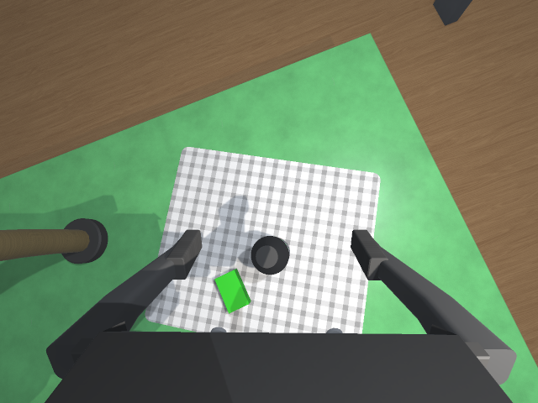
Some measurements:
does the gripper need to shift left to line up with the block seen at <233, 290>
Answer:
Yes.
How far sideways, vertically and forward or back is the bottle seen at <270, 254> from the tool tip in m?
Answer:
0.006 to the left, 0.109 down, 0.158 forward
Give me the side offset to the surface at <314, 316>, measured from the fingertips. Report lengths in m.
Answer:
0.074 to the right
